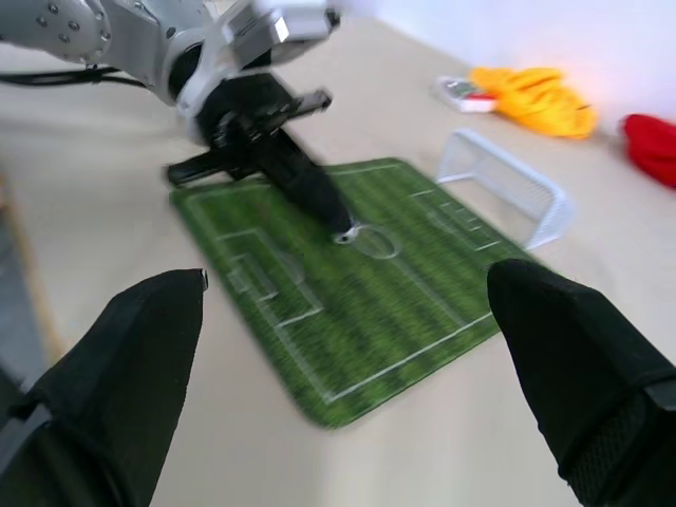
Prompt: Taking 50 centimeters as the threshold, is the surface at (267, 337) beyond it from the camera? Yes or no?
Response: No

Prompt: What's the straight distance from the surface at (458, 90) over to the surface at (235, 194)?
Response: 43.2 centimeters

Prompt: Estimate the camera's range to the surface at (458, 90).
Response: Somewhere near 59.7 centimeters.

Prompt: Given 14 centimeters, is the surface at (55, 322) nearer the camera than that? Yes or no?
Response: No

